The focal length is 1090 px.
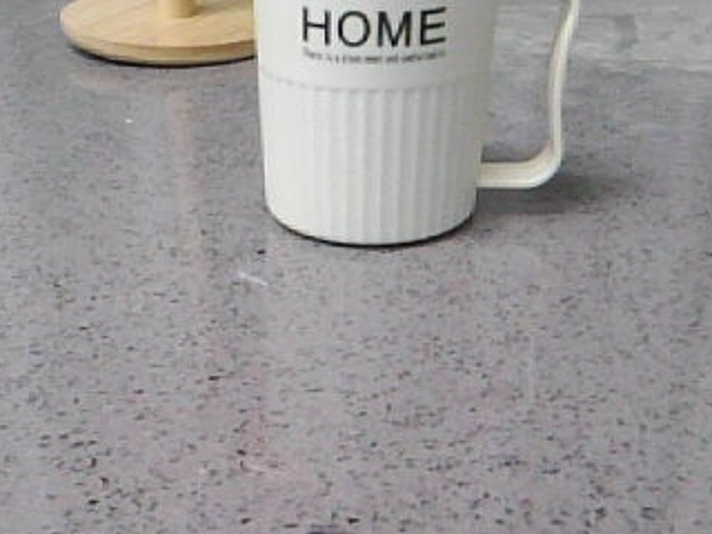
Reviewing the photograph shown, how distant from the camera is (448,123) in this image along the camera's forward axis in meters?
0.345

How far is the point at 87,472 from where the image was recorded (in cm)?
24.1

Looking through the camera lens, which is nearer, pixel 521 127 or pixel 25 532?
pixel 25 532

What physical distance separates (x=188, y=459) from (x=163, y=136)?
23.8 cm

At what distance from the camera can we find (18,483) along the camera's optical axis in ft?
0.778

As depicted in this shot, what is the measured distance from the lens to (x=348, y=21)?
321mm

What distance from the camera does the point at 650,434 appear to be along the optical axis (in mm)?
260

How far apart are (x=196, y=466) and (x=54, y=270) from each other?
120mm

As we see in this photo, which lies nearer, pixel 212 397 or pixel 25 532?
pixel 25 532

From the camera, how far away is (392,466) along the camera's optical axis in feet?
0.803

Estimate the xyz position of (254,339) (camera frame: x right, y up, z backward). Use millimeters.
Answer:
(-28, -20, -299)

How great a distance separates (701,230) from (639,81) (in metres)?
0.181

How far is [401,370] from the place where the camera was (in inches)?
11.23

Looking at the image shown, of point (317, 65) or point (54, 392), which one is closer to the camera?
point (54, 392)

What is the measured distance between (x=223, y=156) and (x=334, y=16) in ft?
0.417

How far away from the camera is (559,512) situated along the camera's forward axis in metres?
0.231

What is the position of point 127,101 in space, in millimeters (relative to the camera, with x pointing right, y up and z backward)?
(-105, 76, -503)

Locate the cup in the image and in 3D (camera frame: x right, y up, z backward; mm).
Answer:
(379, 78), at (7, 56, -329)
